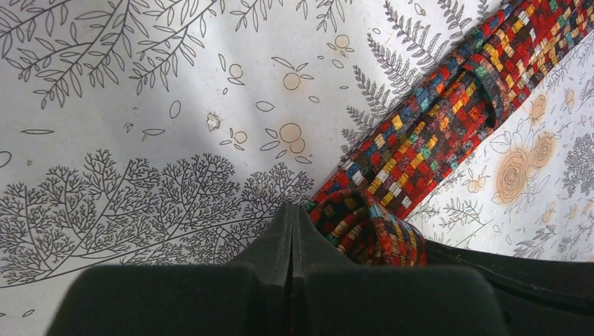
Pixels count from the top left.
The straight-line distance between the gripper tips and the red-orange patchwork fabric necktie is 141mm.
